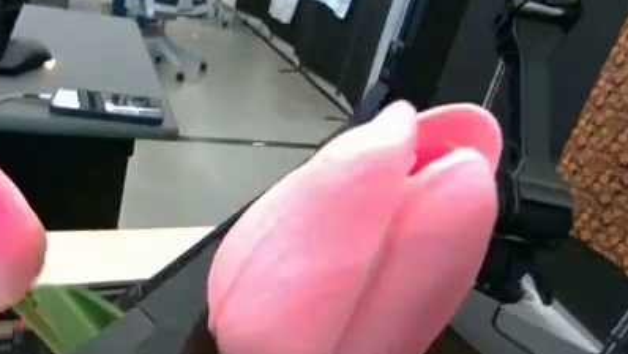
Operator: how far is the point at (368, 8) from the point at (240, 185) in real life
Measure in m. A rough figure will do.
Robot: Looks like 1.81 m.
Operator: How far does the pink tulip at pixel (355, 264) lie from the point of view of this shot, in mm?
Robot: I'd estimate 65 mm.
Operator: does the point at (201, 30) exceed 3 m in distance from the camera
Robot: Yes.
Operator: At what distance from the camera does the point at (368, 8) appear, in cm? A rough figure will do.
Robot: Looks like 359 cm.
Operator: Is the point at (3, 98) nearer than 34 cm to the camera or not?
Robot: No.
